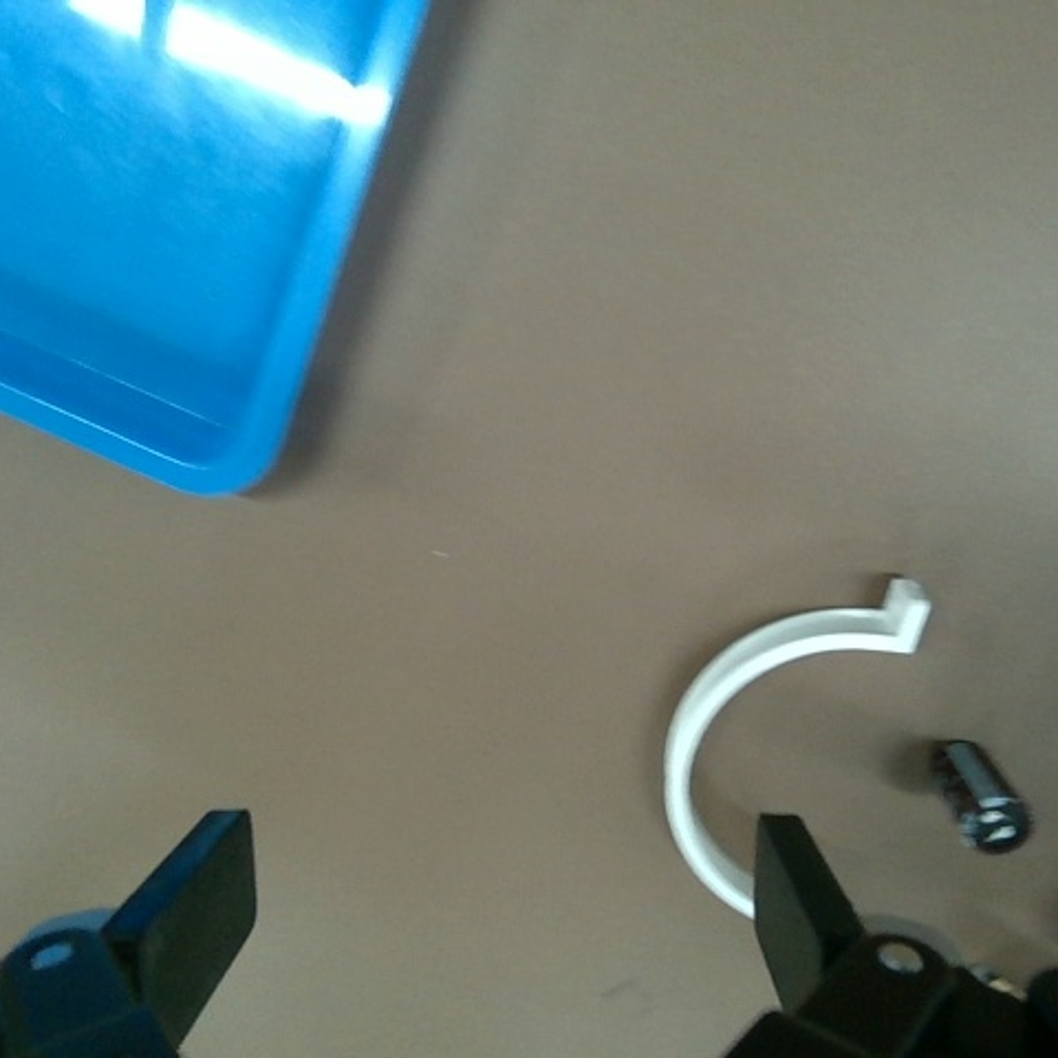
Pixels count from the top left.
Considering only the image's vertical axis, the way the blue tray seen at (x=102, y=192) lies from the capacitor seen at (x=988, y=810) is up.
If the capacitor were picked up and set down at the blue tray seen at (x=102, y=192), it would have traveled across the image to the left.
